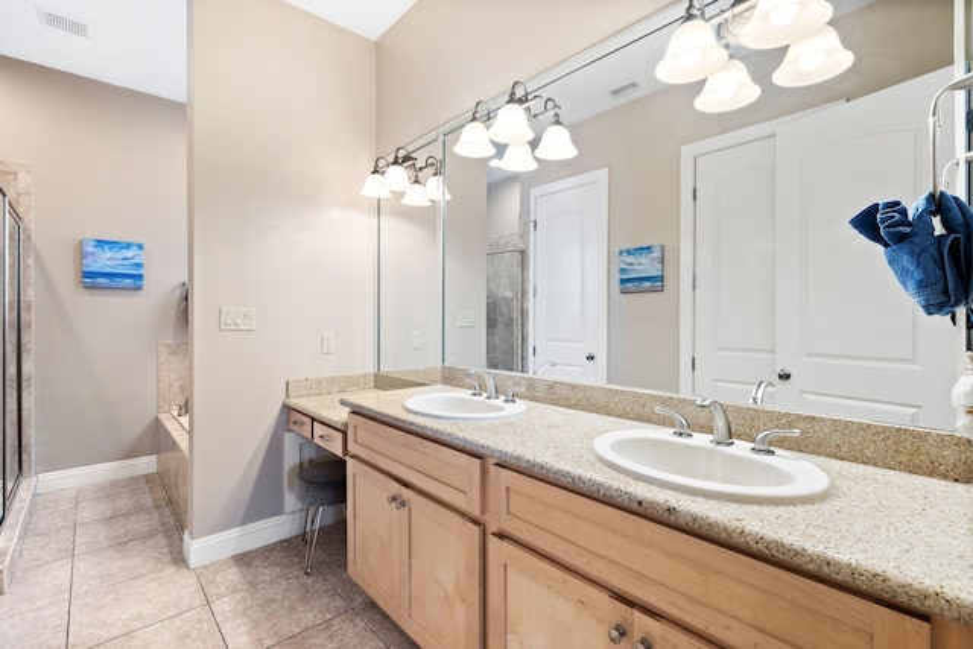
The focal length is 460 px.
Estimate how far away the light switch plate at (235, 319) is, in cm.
226.0
